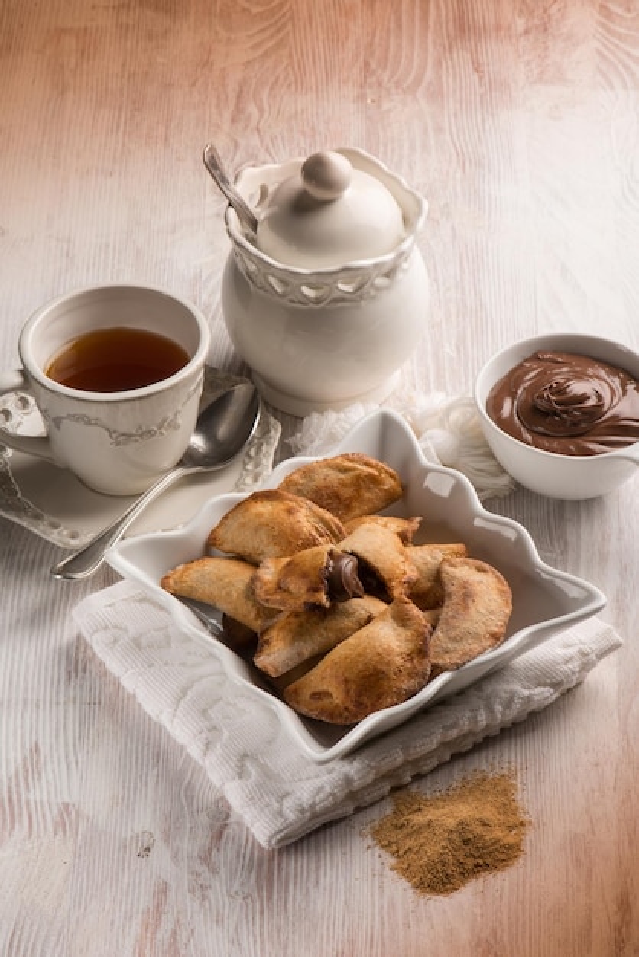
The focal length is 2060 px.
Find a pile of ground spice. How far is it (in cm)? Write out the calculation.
Location: (454, 832)
Edges: (389, 853), (522, 811)
Apparent span = √((522 − 389)² + (853 − 811)²) = 139 px
Actual span ≈ 5.8 cm
Distance = focal length × actual span ÷ apparent span = 2060 × 5.8 ÷ 139 = 86.0 cm
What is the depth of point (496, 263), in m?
1.15
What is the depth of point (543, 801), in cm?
86.8
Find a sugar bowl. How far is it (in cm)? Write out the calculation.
Location: (326, 280)
Edges: (320, 408), (332, 152)
Apparent span = √((332 − 320)² + (408 − 152)²) = 256 px
Actual span ≈ 12.3 cm
Distance = focal length × actual span ÷ apparent span = 2060 × 12.3 ÷ 256 = 99.0 cm
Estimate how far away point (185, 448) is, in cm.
98.0
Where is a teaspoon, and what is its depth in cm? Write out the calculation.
Location: (197, 457)
Edges: (54, 577), (257, 395)
Apparent span = √((257 − 54)² + (577 − 395)²) = 273 px
Actual span ≈ 13.1 cm
Distance = focal length × actual span ÷ apparent span = 2060 × 13.1 ÷ 273 = 98.8 cm
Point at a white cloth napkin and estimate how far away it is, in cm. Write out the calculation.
Location: (268, 746)
Edges: (121, 682), (570, 687)
Apparent span = √((570 − 121)² + (687 − 682)²) = 449 px
Actual span ≈ 19.2 cm
Distance = focal length × actual span ÷ apparent span = 2060 × 19.2 ÷ 449 = 88.1 cm
